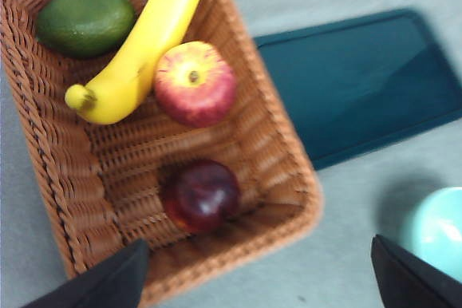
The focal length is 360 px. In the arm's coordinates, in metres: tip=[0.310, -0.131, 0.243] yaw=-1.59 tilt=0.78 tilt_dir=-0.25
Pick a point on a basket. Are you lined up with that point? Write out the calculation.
Basket: pixel (274, 155)
Where the gripper would land if it went straight down: (209, 287)
Gap right in the image ≈ 0.047 m
Gap up in the image ≈ 0.108 m
Image right, in the arm's axes = (cos(yaw), sin(yaw)) = (cos(-1.59), sin(-1.59)) = (-0.019, -1.000)
Image up, in the arm's axes = (-sin(yaw), cos(yaw)) = (1.000, -0.019)
Move = gap right × image right + gap up × image up = 0.047 × (-0.019, -1.000) + 0.108 × (1.000, -0.019) = (0.107, -0.049) m
Goal = tip + move = (0.310, -0.131) + (0.107, -0.049) = (0.417, -0.180) m
Distance to move = √(0.107² + (-0.049)²) = 0.118 m
Lined up (within 0.02 m)? 0.118 ≥ 0.02, so no
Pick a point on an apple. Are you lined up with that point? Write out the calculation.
Apple: pixel (195, 84)
Where the gripper would land if it went straight down: (209, 287)
Gap right in the image ≈ -0.027 m
Gap up in the image ≈ 0.150 m
Image right, in the arm's axes = (cos(yaw), sin(yaw)) = (cos(-1.59), sin(-1.59)) = (-0.019, -1.000)
Image up, in the arm's axes = (-sin(yaw), cos(yaw)) = (1.000, -0.019)
Move = gap right × image right + gap up × image up = -0.027 × (-0.019, -1.000) + 0.150 × (1.000, -0.019) = (0.151, 0.024) m
Goal = tip + move = (0.310, -0.131) + (0.151, 0.024) = (0.461, -0.107) m
Distance to move = √(0.151² + 0.024²) = 0.153 m
Lined up (within 0.02 m)? 0.153 ≥ 0.02, so no
